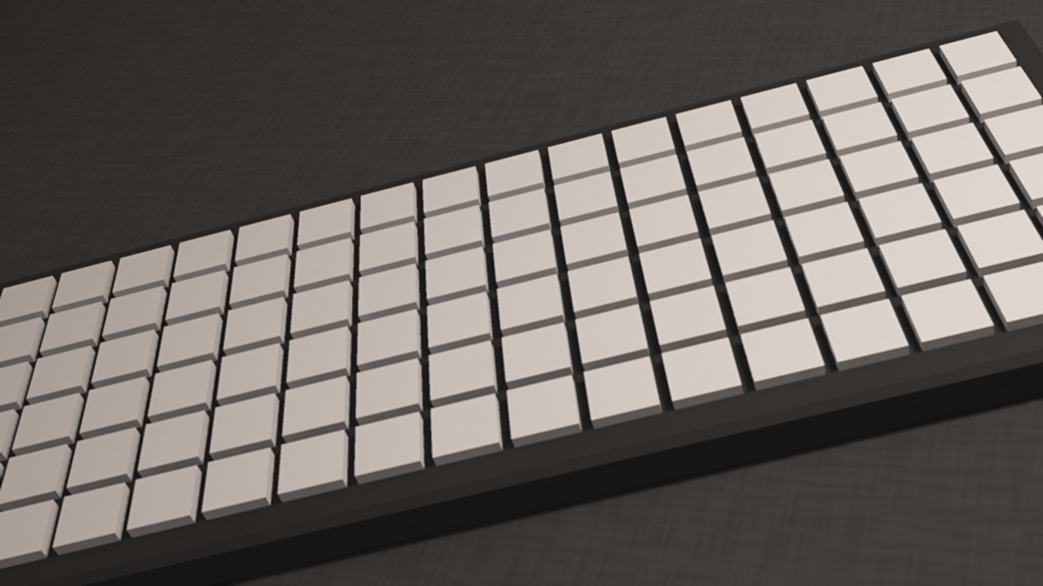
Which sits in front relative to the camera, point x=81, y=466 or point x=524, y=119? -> Point x=81, y=466 sits closer.
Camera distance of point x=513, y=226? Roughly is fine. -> Close to 377 millimetres.
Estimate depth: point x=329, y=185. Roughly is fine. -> It's about 446 millimetres away.
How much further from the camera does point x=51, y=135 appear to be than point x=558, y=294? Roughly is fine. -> Approximately 168 millimetres.
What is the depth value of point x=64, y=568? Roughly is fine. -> 328 millimetres.
